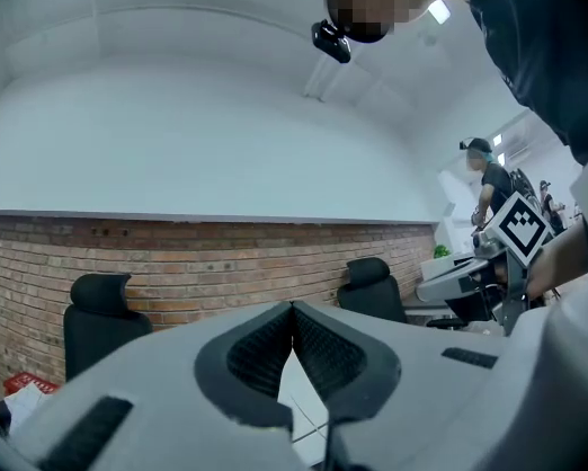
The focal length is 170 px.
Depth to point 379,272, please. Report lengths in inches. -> The camera is 43.1 in from point 379,272.
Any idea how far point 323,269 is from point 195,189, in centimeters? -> That's roughly 86.4 cm.
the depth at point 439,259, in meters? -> Estimated at 1.257 m.
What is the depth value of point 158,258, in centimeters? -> Roughly 68.8 cm.
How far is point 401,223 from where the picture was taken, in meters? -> 1.527 m or so.
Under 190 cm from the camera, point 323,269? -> Yes
